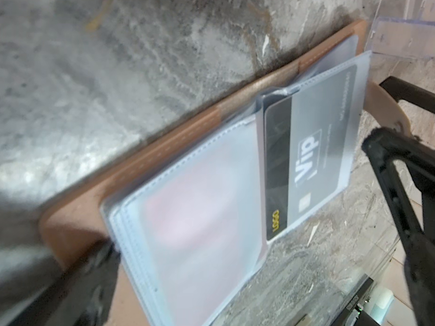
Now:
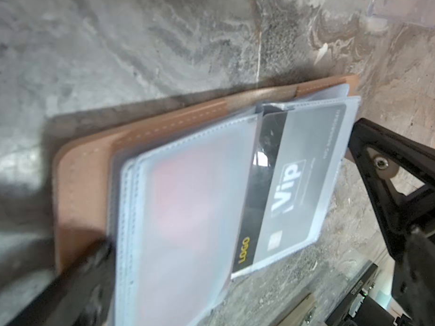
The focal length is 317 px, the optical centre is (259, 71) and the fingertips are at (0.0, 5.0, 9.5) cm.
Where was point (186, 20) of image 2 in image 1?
[190, 86]
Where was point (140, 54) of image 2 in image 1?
[145, 122]
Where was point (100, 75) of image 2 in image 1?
[107, 147]
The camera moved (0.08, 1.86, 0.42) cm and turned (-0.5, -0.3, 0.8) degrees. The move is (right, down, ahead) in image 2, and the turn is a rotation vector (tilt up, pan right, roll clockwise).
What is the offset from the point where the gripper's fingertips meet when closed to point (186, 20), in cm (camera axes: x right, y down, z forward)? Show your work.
In image 1: (190, 86)
Lens distortion: small
Without the rotation = (190, 86) rotated by (0.5, 0.3, -0.8) degrees = (192, 84)
Disparity in y = 84 − 20 = 64 px
Pixels from centre = 84 − 71 = 13 px
Depth = (focal length × move down − pixels from centre × move ahead) ÷ disparity = (317 × 1.86 − 13 × 0.42) ÷ 64 = (589.62 − 5.46) ÷ 64 = 584.16 ÷ 64 = 9.1 cm
Right of the camera = (x − centre x) × depth ÷ focal length = (186 − 259) × 9.1 ÷ 317 = -2.1 cm
Down from the camera = (y − centre y) × depth ÷ focal length = (20 − 71) × 9.1 ÷ 317 = -1.5 cm
Offset = (right, down, depth) − fingertips = (-2.1, -1.5, 9.1) − (0.0, 5.0, 9.5) = (-2.1, -6.5, -0.4) cm
Between the fingers? no
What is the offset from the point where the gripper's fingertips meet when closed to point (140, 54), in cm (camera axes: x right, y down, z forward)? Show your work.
In image 1: (145, 122)
Lens distortion: small
Without the rotation = (145, 122) rotated by (0.5, 0.3, -0.8) degrees = (148, 121)
Disparity in y = 121 − 54 = 67 px
Pixels from centre = 121 − 71 = 50 px
Depth = (focal length × move down − pixels from centre × move ahead) ÷ disparity = (317 × 1.86 − 50 × 0.42) ÷ 67 = (589.62 − 21) ÷ 67 = 568.62 ÷ 67 = 8.5 cm
Right of the camera = (x − centre x) × depth ÷ focal length = (140 − 259) × 8.5 ÷ 317 = -3.2 cm
Down from the camera = (y − centre y) × depth ÷ focal length = (54 − 71) × 8.5 ÷ 317 = -0.5 cm
Offset = (right, down, depth) − fingertips = (-3.2, -0.5, 8.5) − (0.0, 5.0, 9.5) = (-3.2, -5.5, -1.0) cm
Between the fingers? no
